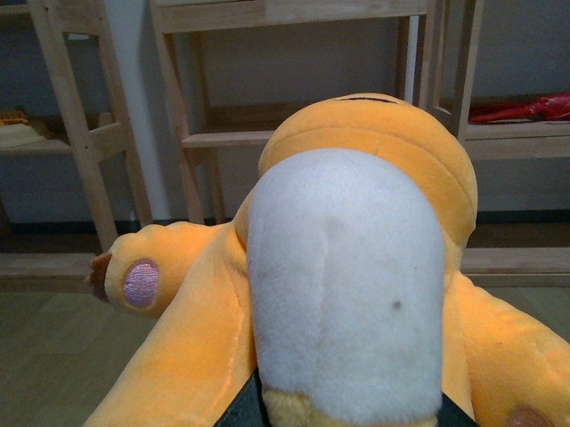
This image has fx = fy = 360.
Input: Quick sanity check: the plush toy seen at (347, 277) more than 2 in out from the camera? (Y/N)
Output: Y
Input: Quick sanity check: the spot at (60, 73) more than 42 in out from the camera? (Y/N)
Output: N
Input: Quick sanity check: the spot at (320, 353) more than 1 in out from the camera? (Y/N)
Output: Y
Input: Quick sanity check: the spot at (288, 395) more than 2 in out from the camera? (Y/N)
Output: Y
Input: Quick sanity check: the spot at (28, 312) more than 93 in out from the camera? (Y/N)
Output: N
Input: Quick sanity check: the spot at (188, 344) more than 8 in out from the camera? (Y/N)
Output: N
